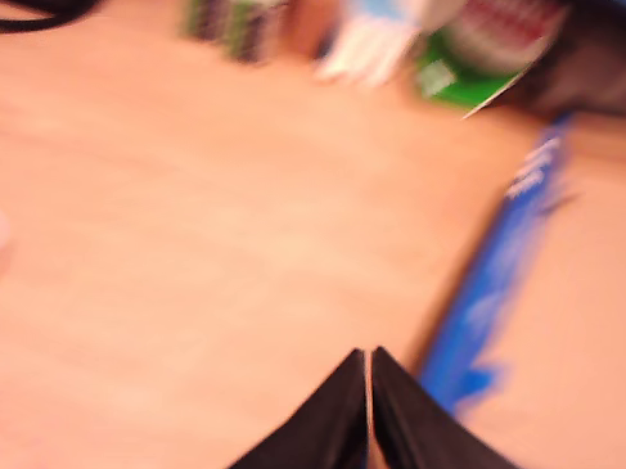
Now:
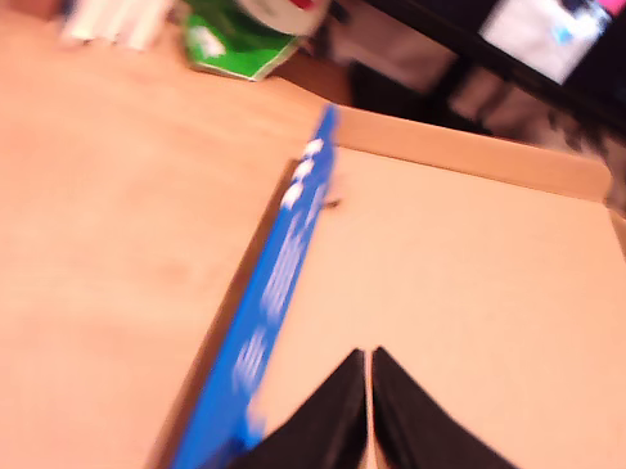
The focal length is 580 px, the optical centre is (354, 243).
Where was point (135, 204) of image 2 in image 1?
[379, 201]
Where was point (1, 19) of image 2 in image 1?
[278, 58]
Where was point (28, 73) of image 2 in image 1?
[298, 99]
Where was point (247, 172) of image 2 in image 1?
[475, 184]
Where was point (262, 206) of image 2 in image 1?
[490, 213]
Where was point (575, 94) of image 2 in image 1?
out of view
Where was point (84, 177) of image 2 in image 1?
[339, 177]
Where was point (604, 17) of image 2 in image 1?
out of view
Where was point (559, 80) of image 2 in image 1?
out of view
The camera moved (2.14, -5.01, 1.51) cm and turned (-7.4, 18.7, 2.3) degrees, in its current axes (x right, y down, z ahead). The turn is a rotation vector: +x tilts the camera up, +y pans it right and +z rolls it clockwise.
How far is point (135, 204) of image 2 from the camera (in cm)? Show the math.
In image 1: (379, 201)
Lens distortion: small
Corrected for the turn = (379, 201) rotated by (7.4, -18.7, -2.3) degrees = (180, 123)
Parallax in y = 123 − 204 = -81 px
Pixels from centre = 123 − 243 = -120 px
Depth = (focal length × move down − pixels from centre × move ahead) ÷ parallax = (580 × (-5.01) − (-120) × 1.51) ÷ (-81) = (-2905.8 − (-181.2)) ÷ (-81) = -2724.6 ÷ (-81) = 33.6 cm
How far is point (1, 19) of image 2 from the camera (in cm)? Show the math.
In image 1: (278, 58)
Lens distortion: small
Corrected for the turn = (278, 58) rotated by (7.4, -18.7, -2.3) degrees = (47, -47)
Parallax in y = -47 − 19 = -66 px
Pixels from centre = -47 − 243 = -290 px
Depth = (focal length × move down − pixels from centre × move ahead) ÷ parallax = (580 × (-5.01) − (-290) × 1.51) ÷ (-66) = (-2905.8 − (-437.9)) ÷ (-66) = -2467.9 ÷ (-66) = 37.4 cm
